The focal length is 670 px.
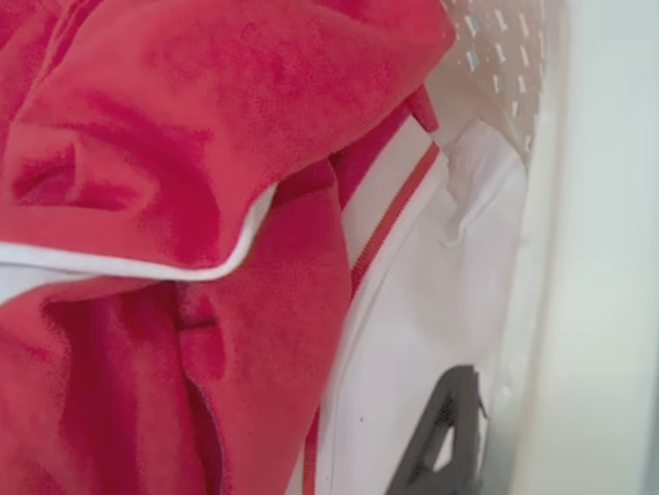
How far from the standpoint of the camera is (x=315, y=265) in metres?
0.148

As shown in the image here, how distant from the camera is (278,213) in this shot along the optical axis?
0.474 feet

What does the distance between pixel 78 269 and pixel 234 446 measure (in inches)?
2.12

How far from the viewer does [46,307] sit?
12.8cm

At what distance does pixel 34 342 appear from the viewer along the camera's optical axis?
0.129 metres

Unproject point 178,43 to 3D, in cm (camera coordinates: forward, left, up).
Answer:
(11.5, 2.3, 3.2)

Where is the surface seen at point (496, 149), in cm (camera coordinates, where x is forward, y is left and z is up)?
(15.6, -4.0, 2.3)

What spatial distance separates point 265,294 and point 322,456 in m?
0.041

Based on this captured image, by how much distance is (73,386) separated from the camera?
5.31 inches

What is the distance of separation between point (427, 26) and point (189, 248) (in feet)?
0.194

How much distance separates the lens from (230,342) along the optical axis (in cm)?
14.5

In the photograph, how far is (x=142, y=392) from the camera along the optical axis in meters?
0.148

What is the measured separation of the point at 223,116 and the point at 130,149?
17 mm

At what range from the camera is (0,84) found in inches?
8.50

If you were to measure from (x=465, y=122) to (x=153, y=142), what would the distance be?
74mm

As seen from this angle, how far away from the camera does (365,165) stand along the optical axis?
0.153m

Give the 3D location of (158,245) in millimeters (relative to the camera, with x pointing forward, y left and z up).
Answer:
(116, 26, 0)

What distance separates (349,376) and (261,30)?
7.6cm
